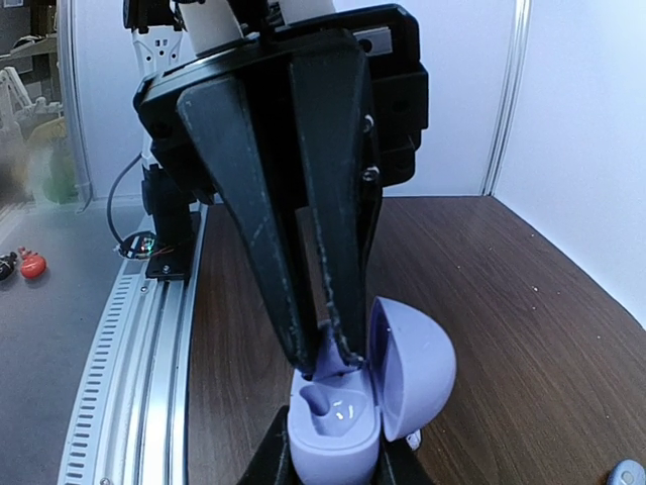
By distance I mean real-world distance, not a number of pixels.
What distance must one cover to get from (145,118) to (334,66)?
0.06 metres

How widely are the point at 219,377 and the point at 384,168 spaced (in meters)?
0.30

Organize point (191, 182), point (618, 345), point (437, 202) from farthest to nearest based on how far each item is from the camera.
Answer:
1. point (437, 202)
2. point (618, 345)
3. point (191, 182)

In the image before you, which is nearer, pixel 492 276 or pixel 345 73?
pixel 345 73

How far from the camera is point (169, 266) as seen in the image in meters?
0.46

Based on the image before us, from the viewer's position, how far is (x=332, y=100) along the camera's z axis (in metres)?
0.08

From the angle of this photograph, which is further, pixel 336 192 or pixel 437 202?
pixel 437 202

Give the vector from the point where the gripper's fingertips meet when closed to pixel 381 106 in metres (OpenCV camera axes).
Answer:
(0.017, -0.102, 0.022)

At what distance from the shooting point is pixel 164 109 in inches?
3.62

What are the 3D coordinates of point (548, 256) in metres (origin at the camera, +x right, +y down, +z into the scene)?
(0.448, 0.032, 0.595)

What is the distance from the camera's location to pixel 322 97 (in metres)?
0.08

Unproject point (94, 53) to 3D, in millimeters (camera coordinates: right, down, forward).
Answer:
(-460, -369, 496)

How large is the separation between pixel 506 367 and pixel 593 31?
67.4 centimetres

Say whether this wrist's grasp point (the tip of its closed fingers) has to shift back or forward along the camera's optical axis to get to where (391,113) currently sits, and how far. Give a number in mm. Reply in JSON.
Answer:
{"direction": "forward", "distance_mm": 25}

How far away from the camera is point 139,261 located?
485 mm

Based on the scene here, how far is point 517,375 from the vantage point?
0.35m

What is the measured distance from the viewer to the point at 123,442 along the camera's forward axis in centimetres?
24.4

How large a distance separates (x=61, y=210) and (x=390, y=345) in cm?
81.0

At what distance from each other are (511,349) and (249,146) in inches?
17.09

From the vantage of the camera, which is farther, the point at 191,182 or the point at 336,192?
the point at 191,182

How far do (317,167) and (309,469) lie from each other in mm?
64

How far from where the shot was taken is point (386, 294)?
471 mm

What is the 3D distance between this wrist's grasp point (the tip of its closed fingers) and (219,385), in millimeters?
274

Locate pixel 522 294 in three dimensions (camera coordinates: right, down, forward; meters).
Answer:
(0.311, 0.087, 0.484)

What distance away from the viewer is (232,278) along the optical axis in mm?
476

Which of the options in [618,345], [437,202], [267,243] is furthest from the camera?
[437,202]

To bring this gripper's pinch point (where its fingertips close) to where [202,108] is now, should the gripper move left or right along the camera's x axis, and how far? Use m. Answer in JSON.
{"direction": "left", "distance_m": 0.034}
